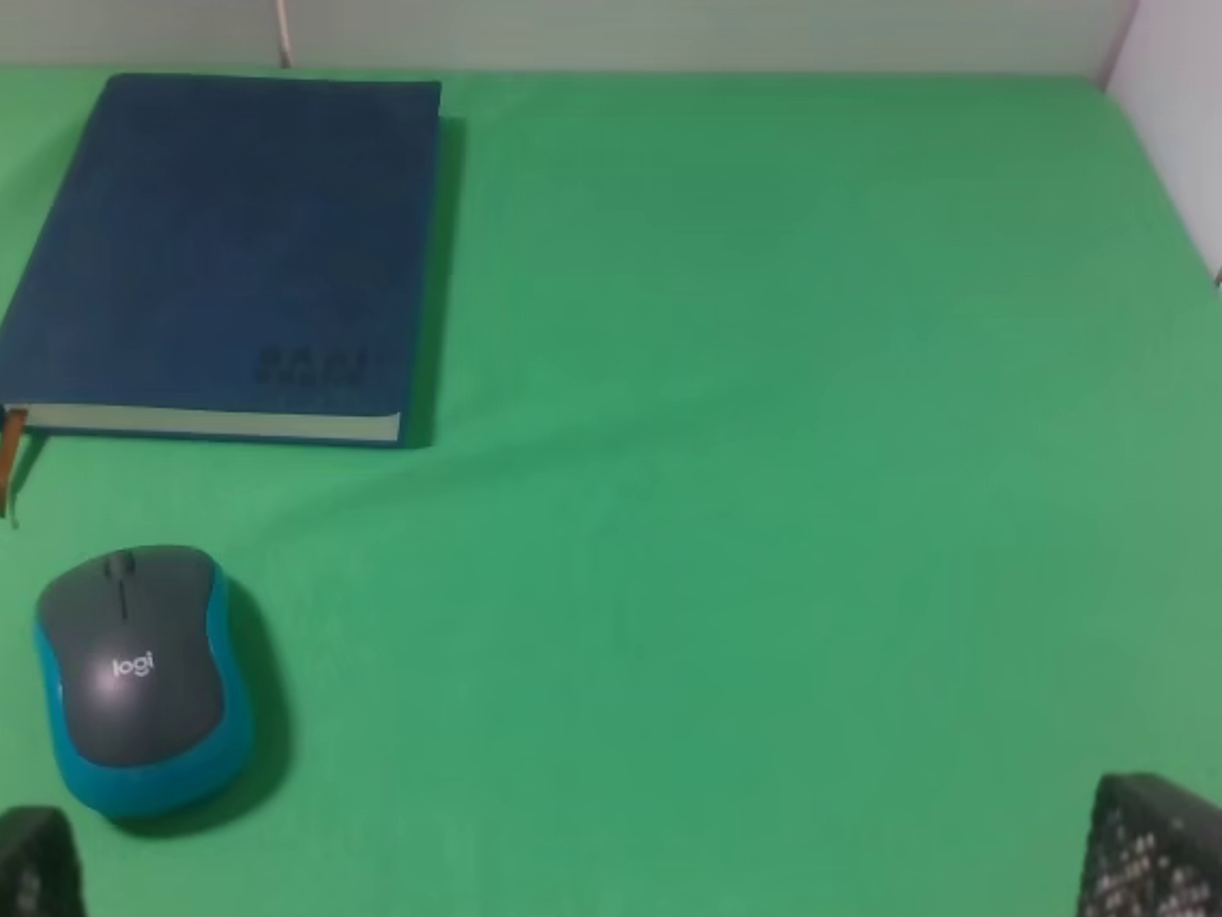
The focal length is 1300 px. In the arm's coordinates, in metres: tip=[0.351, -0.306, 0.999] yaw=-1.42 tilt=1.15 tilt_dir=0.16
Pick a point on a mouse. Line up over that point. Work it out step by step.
Mouse: at (138, 677)
Where the gripper would land: below the picture
Offset right in the picture ≈ -0.112 m
Offset up in the picture ≈ 0.165 m
Picture right, in the arm's axes = (cos(yaw), sin(yaw)) = (cos(-1.42), sin(-1.42)) = (0.150, -0.989)
Picture up, in the arm's axes = (-sin(yaw), cos(yaw)) = (0.989, 0.150)
Move = offset right × picture right + offset up × picture up = -0.112 × (0.150, -0.989) + 0.165 × (0.989, 0.150) = (0.146, 0.136) m
New position = tip + move = (0.351, -0.306) + (0.146, 0.136) = (0.497, -0.170) m
Distance to move = √(0.146² + 0.136²) = 0.200 m
Lined up before moving (within 0.02 m)? 0.200 ≥ 0.02, so no
